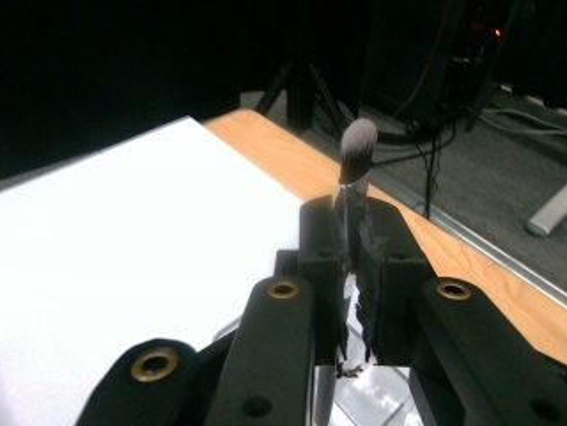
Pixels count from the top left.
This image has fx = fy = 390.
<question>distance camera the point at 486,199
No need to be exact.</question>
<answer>About 4 ft from the camera.</answer>
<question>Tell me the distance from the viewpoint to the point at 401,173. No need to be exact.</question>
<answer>The depth is 5 ft.</answer>
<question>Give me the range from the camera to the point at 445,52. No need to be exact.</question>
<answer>About 4 ft from the camera.</answer>
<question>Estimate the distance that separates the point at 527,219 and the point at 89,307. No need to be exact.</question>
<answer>roughly 5 ft</answer>
